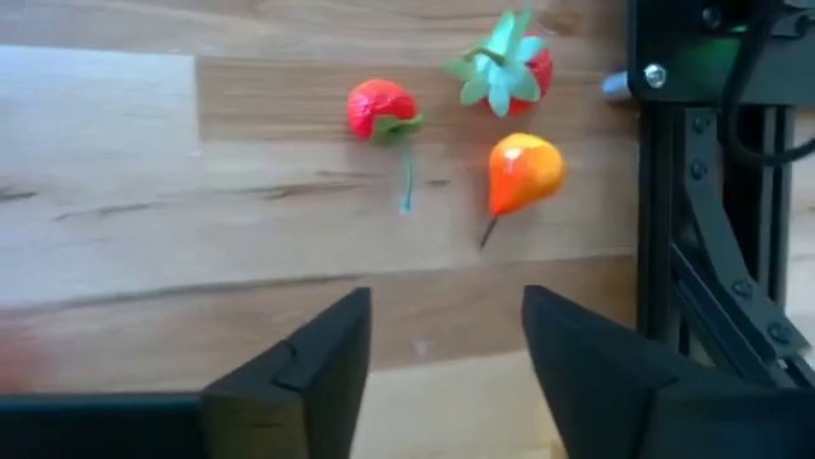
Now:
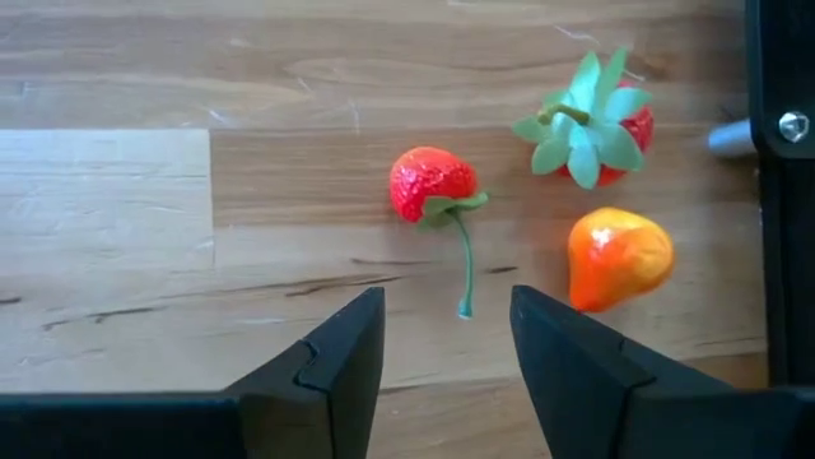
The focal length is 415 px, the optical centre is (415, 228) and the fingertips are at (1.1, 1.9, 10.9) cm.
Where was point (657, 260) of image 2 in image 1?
[551, 172]
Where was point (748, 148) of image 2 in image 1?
[627, 93]
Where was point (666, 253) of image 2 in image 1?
[558, 166]
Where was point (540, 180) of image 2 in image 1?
[468, 111]
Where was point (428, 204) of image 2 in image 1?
[377, 125]
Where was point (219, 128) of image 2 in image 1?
[203, 55]
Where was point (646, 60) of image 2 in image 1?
[557, 18]
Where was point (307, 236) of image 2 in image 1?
[280, 150]
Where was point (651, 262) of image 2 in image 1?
[547, 173]
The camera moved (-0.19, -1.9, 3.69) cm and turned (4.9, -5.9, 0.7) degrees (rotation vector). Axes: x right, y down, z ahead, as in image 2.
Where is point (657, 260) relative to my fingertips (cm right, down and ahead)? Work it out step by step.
Same point in image 1: (551, 172)
Lens distortion: small
With the camera's turn undone = (551, 172) rotated by (-4.9, 5.9, -0.7) degrees = (598, 204)
Parallax in x = 598 - 657 = -59 px
Pixels from centre = 598 - 415 = 183 px
Depth = (focal length * move right - pixels from centre * move ahead) / parallax = (415 * (-0.19) - 183 * 3.69) / (-59) = (-78.85 - 675.27) / (-59) = -754.12 / (-59) = 12.8 cm
Right of the camera = (x - centre x) * depth / focal length = (657 - 415) * 12.8 / 415 = 7.5 cm
Down from the camera = (y - centre y) * depth / focal length = (260 - 228) * 12.8 / 415 = 1.0 cm
Offset = (right, down, depth) - fingertips = (7.5, 1.0, 12.8) - (1.1, 1.9, 10.9) = (6.4, -0.9, 1.9) cm
Between the fingers? no
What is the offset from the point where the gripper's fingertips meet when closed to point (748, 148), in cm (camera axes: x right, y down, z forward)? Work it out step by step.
Same point in image 1: (627, 93)
Lens distortion: small
With the camera's turn undone = (627, 93) rotated by (-4.9, 5.9, -0.7) degrees = (676, 122)
Parallax in x = 676 - 748 = -72 px
Pixels from centre = 676 - 415 = 261 px
Depth = (focal length * move right - pixels from centre * move ahead) / parallax = (415 * (-0.19) - 261 * 3.69) / (-72) = (-78.85 - 963.09) / (-72) = -1041.94 / (-72) = 14.5 cm
Right of the camera = (x - centre x) * depth / focal length = (748 - 415) * 14.5 / 415 = 11.6 cm
Down from the camera = (y - centre y) * depth / focal length = (148 - 228) * 14.5 / 415 = -2.8 cm
Offset = (right, down, depth) - fingertips = (11.6, -2.8, 14.5) - (1.1, 1.9, 10.9) = (10.5, -4.7, 3.6) cm
Between the fingers? no
